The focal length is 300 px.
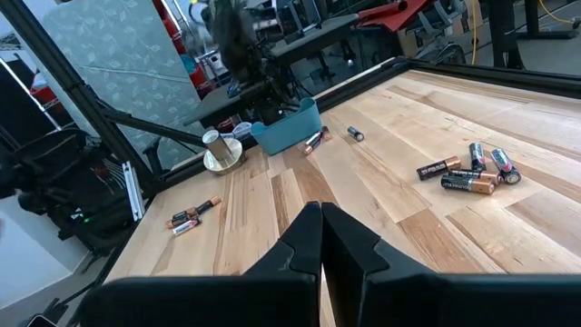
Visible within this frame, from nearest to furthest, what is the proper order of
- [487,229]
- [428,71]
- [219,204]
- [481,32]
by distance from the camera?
1. [487,229]
2. [219,204]
3. [428,71]
4. [481,32]

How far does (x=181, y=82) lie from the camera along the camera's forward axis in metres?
2.142

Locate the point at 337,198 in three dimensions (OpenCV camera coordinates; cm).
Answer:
(5.5, 4.7, 40.1)

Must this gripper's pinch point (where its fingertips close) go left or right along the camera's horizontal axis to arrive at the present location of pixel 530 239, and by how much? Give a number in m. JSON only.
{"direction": "right", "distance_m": 0.179}

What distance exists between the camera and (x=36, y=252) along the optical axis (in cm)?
222.9

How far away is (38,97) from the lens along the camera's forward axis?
2081 millimetres

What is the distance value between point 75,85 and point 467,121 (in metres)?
0.760

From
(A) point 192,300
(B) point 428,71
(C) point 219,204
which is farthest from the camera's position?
(B) point 428,71

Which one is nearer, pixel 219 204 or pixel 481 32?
pixel 219 204

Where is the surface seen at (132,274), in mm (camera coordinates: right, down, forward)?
(-262, 176, 464)

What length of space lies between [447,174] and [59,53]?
75.9 centimetres

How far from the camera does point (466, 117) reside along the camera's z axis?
1.427 ft

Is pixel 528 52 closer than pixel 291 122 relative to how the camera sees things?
No

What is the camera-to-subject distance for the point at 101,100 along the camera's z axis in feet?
2.199

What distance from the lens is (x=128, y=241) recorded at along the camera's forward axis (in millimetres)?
582

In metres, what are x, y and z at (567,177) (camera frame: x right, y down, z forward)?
(0.251, 0.013, 0.271)

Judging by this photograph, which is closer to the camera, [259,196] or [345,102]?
[259,196]

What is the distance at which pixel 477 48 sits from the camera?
301.1 centimetres

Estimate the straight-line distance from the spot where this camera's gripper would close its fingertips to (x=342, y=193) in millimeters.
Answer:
303

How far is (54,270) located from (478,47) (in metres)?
4.369

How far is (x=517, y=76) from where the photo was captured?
443 mm

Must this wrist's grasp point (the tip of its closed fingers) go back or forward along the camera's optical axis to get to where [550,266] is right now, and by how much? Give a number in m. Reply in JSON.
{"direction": "forward", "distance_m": 0.105}

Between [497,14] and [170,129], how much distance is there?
2.449 m

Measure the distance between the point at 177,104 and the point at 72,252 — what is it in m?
1.544

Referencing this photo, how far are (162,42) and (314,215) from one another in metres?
2.316

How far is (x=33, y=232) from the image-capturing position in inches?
86.58

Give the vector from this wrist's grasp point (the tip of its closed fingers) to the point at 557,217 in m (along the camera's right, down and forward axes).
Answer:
(0.206, 0.026, 0.134)
